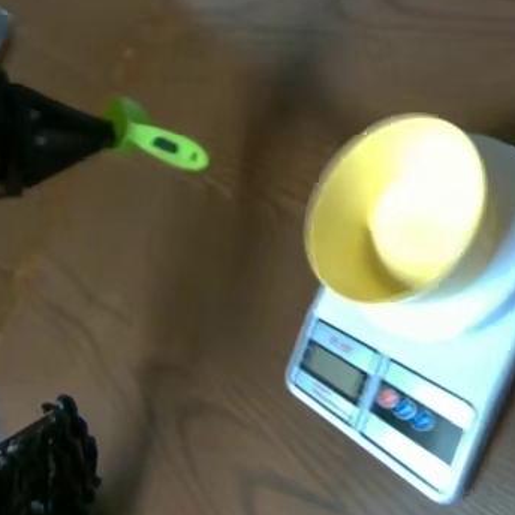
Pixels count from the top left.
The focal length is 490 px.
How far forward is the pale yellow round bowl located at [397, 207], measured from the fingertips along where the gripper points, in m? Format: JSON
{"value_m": 0.244}

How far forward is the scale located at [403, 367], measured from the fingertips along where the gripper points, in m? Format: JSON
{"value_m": 0.184}

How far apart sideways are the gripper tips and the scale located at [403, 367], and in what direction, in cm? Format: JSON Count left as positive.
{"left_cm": -5.6}

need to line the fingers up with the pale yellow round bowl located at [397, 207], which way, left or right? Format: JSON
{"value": "right"}

